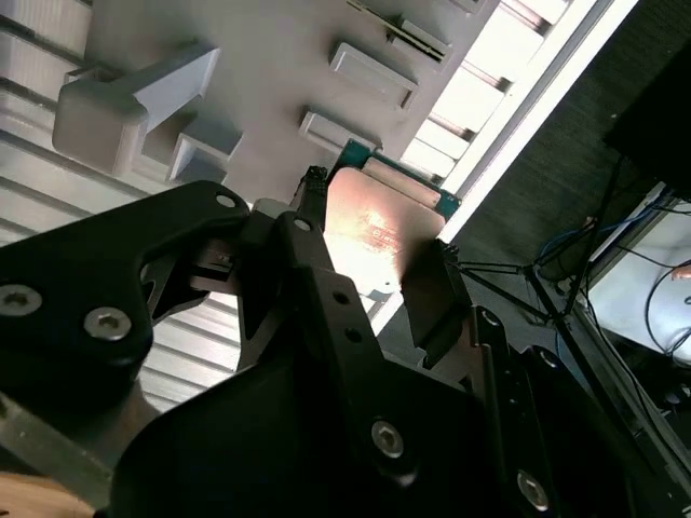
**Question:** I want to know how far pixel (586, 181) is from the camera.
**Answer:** 122.0 centimeters.

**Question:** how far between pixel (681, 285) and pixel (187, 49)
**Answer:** 151.2 centimeters.

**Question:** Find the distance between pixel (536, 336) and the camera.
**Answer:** 156.2 centimeters.

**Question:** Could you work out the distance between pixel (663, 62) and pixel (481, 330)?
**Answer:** 129.0 centimeters.

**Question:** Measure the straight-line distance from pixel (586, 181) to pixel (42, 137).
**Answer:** 129.8 centimeters.

